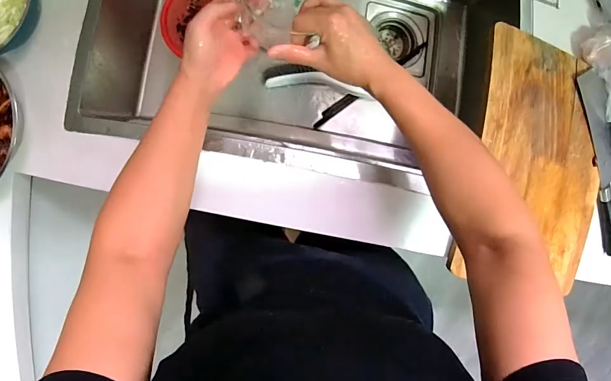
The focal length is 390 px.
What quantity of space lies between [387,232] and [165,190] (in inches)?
11.90

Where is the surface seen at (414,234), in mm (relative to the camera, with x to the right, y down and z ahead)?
(154, 59, 526)

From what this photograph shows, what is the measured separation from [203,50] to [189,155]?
0.113 meters

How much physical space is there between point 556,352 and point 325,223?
334mm

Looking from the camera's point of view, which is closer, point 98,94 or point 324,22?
point 324,22

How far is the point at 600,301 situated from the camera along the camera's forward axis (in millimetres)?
1286

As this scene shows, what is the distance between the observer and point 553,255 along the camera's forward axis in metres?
0.498

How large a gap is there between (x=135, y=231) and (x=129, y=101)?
1.304 ft

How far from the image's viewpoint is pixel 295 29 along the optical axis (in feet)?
1.263

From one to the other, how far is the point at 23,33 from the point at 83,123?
0.628ft

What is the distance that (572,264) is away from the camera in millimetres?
503

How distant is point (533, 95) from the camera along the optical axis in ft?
1.545

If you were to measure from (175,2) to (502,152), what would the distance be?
0.572 meters

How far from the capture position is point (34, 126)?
45.9 cm

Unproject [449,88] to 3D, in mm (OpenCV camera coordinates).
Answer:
(270, -185, 668)

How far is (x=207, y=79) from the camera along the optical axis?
39.3 centimetres

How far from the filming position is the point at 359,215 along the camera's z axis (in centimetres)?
51.5

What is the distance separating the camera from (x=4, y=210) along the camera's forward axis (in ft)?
1.529

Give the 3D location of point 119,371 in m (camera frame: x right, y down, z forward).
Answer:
(-0.118, 0.120, 0.212)
